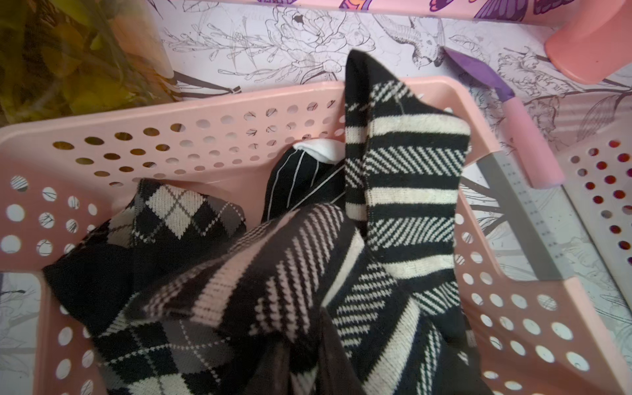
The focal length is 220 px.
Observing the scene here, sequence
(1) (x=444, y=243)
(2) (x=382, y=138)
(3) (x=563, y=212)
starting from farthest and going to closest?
(3) (x=563, y=212)
(1) (x=444, y=243)
(2) (x=382, y=138)

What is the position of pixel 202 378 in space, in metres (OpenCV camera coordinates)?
(-0.061, 0.104, 0.133)

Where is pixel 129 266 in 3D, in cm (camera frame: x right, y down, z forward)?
(-10.9, 4.3, 13.8)

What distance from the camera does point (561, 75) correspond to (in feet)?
1.090

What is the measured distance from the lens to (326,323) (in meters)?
0.080

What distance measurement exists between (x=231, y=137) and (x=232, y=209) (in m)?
0.052

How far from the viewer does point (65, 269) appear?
0.119 metres

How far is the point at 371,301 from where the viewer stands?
107mm

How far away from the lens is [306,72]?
26.0cm

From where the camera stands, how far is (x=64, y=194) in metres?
0.137

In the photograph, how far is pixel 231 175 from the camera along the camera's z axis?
7.74 inches

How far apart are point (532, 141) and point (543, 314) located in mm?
194

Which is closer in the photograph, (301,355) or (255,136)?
(301,355)

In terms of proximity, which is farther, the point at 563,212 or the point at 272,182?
the point at 563,212

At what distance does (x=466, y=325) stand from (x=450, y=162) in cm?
11.5

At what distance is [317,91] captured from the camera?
0.482 feet

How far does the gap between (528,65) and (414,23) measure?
0.181 meters
